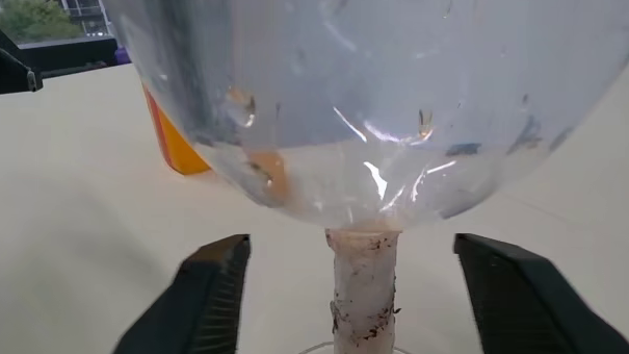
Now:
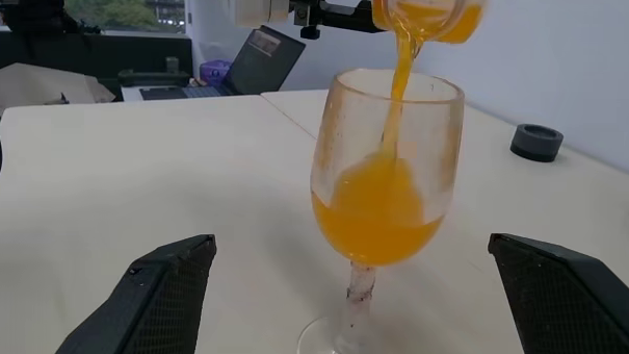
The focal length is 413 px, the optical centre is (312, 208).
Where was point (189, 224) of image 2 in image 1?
[63, 246]
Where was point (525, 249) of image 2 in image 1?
on the gripper
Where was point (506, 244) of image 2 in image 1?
on the gripper
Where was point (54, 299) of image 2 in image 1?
out of view
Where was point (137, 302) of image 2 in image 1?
on the gripper
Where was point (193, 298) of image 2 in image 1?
on the gripper
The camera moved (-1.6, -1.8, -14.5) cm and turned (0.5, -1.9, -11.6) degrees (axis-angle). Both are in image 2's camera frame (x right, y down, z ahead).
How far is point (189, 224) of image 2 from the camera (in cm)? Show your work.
In image 1: (63, 246)
Lens distortion: small
Without the rotation = (63, 246) rotated by (-0.5, 1.9, 11.6) degrees = (78, 200)
Disparity in x = 78 − 189 = -111 px
Pixels from centre = 78 − 312 = -234 px
Depth = (focal length × move right − pixels from centre × move ahead) / disparity = (413 × (-1.6) − (-234) × (-14.5)) / (-111) = (-660.8 − 3393) / (-111) = -4053.8 / (-111) = 36.5 cm
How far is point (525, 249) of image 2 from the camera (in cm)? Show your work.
In image 1: it moves with the camera, so can't triangulate
Estimated depth ≈ 8.8 cm
